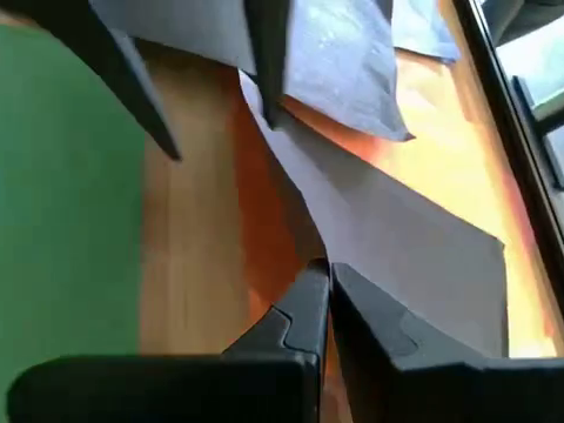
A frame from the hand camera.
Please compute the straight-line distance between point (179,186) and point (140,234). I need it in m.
0.039 m.

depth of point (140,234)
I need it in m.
0.221 m.

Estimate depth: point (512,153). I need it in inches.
16.6 in.

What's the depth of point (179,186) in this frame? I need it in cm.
24.2 cm.

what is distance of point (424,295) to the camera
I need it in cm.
29.7 cm.

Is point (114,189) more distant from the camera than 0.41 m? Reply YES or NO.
NO.

